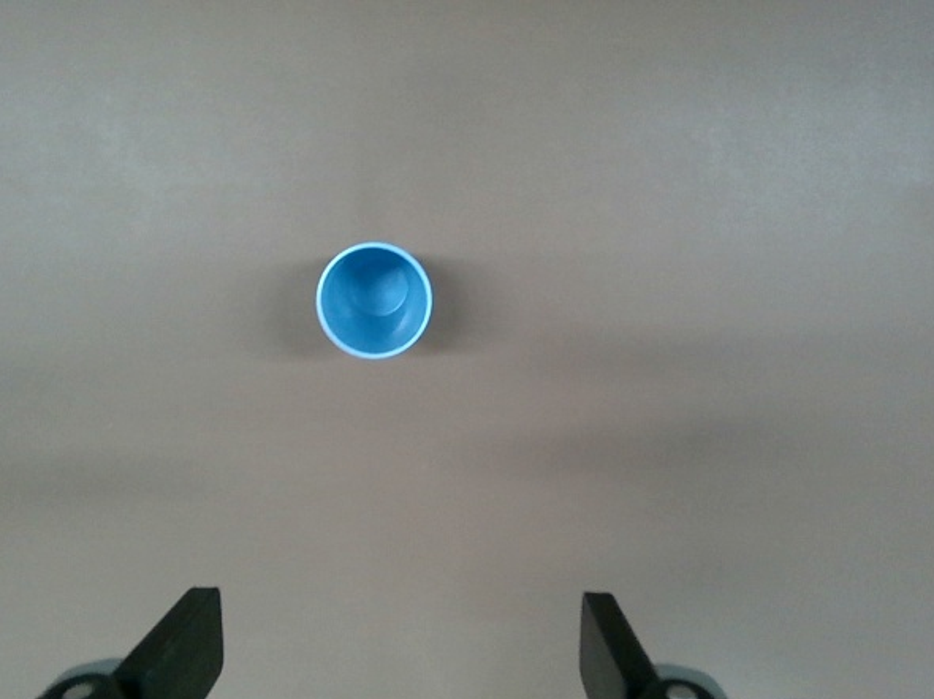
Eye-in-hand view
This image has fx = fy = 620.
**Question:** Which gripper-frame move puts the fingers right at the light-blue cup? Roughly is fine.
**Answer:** 47 mm left, 94 mm up, 368 mm forward

